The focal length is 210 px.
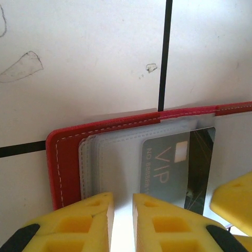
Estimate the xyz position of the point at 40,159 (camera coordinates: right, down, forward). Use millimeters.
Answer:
(-34, 13, 82)

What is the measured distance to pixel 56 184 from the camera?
0.080 m

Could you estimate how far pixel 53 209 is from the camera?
0.084 metres

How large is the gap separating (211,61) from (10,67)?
0.105 meters

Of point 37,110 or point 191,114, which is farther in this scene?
point 191,114

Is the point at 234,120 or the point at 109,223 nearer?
the point at 109,223

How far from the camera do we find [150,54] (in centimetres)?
9.8

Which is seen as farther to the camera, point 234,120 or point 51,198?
point 234,120

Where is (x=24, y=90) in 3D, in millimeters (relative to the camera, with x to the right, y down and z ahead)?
(-36, -12, 72)

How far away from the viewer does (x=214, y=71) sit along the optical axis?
0.414 ft

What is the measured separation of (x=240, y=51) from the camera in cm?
13.5

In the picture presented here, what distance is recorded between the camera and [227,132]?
0.134 metres

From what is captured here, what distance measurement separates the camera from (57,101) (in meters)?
0.080

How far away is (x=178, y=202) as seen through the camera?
119mm

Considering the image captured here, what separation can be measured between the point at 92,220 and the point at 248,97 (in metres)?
0.143

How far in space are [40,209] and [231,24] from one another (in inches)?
5.59
